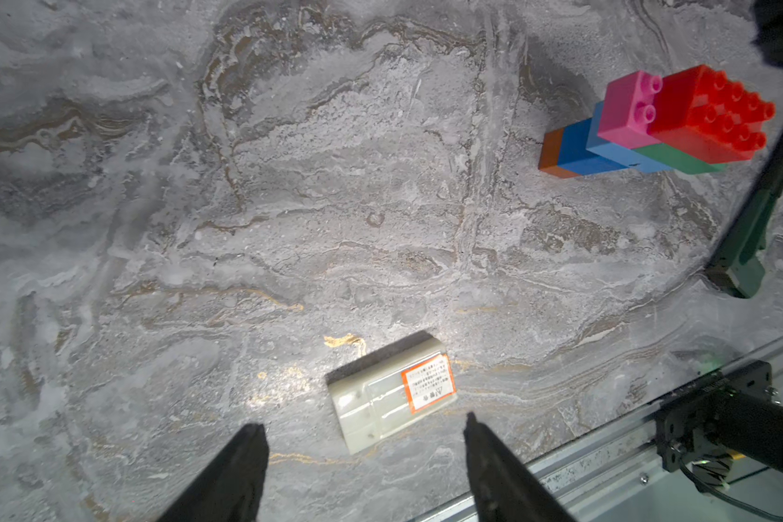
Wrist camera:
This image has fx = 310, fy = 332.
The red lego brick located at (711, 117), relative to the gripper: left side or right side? Right
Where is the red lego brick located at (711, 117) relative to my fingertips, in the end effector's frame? 19.5 cm to the right / 7.8 cm up / 13.0 cm forward
